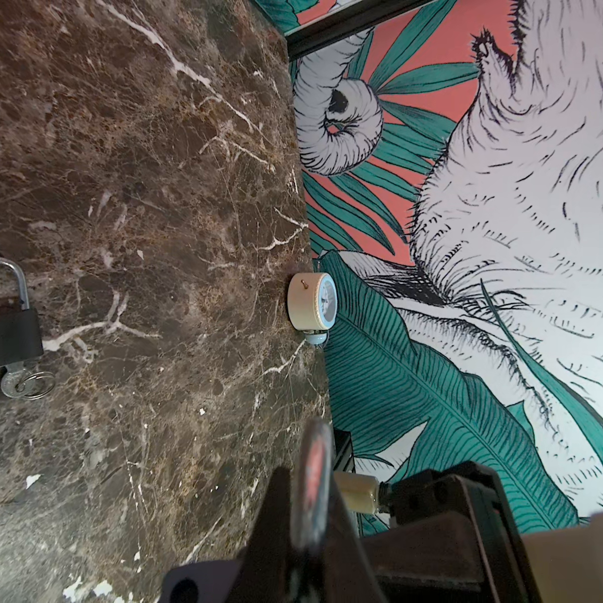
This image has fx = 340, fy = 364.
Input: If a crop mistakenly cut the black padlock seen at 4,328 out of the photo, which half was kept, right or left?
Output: right
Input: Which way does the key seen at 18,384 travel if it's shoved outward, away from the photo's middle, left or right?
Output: left
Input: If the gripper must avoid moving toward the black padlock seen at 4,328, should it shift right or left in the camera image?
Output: right
